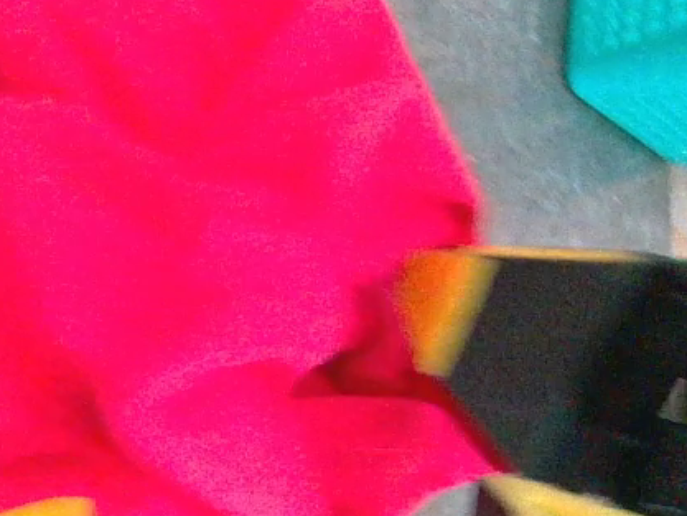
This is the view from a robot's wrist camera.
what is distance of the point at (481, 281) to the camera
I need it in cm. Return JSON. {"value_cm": 16.4}
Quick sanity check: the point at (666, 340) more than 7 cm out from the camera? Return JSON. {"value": true}
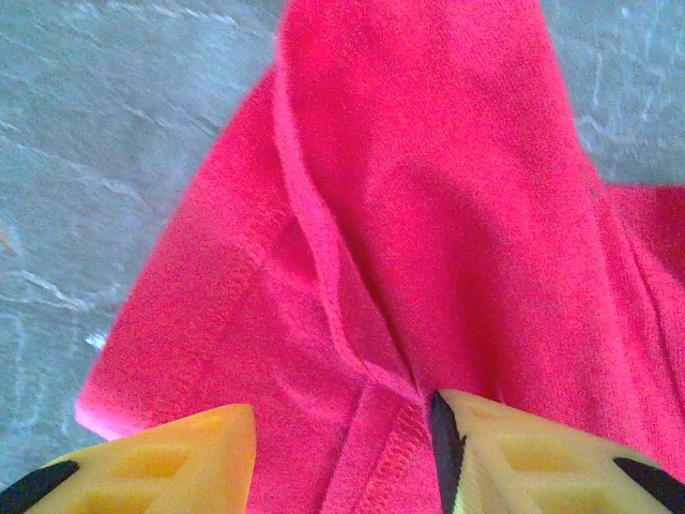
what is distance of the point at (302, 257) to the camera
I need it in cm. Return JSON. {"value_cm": 10.8}
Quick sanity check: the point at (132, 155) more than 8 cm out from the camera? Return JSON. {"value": true}
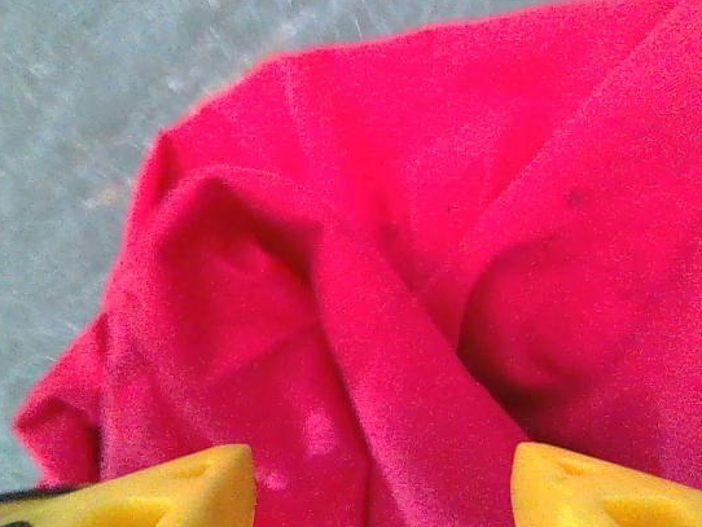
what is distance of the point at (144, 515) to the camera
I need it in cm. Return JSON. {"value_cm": 7.2}
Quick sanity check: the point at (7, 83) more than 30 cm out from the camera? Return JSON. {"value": true}
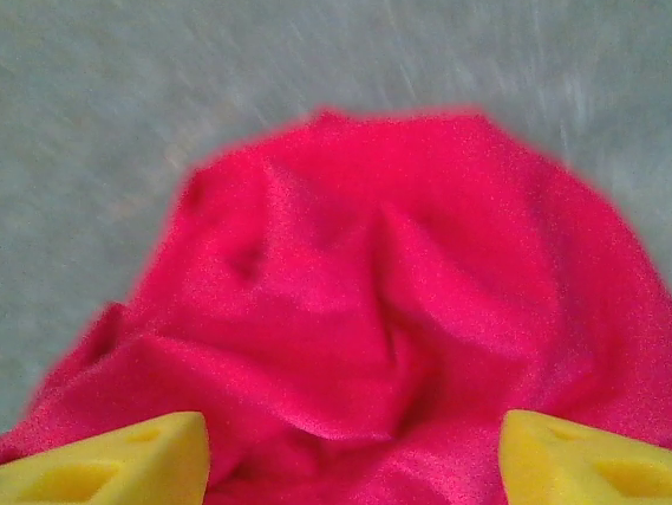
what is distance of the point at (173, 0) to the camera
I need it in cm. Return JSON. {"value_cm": 40.3}
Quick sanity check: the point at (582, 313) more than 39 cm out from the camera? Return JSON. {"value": false}
